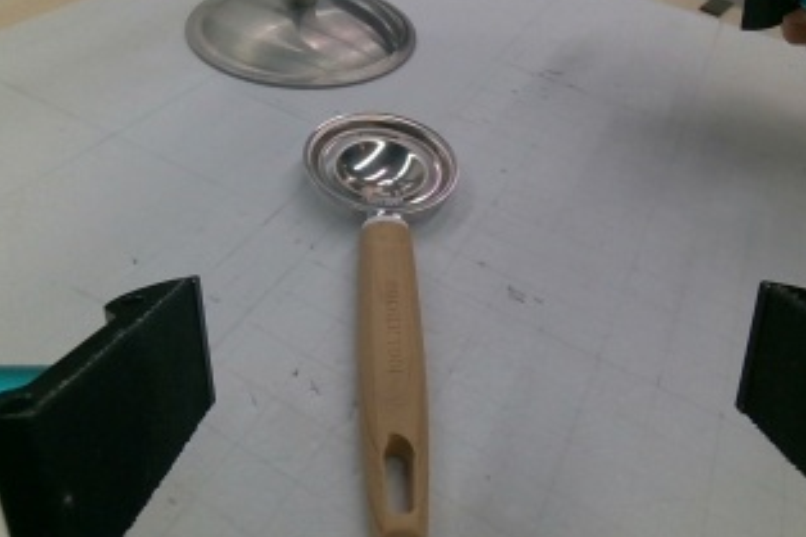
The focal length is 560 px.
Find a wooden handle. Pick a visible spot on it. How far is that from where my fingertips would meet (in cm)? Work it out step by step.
Where the fingertips would meet: pixel (466, 307), depth ≈ 11.4 cm
Wooden handle: pixel (388, 319), depth ≈ 19.9 cm
Ahead = object depth - fingertip depth = 19.9 - 11.4 = 8.5 cm
Right of the fingertips ≈ -2.0 cm
Down from the fingertips ≈ 1.0 cm
Distance = √(ahead² + right² + down²) = √(8.5² + (-2.0)² + 1.0²) = 8.8 cm
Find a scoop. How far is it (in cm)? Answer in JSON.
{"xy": [378, 160], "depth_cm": 27.3}
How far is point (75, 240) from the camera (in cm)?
22.9
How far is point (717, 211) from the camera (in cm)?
29.4
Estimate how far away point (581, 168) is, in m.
0.307
